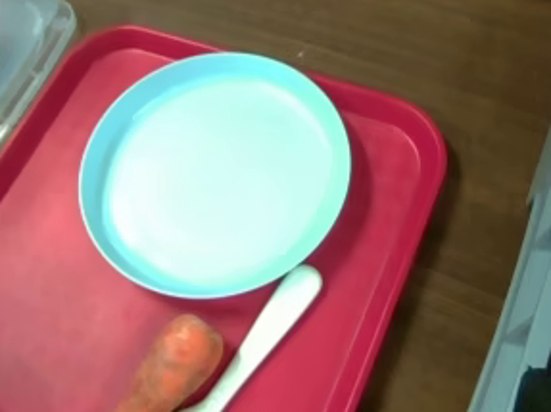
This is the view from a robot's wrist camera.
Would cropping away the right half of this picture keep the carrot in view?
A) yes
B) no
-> A
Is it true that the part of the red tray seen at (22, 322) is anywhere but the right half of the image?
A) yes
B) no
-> A
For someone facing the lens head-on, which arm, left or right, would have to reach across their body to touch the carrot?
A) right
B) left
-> B
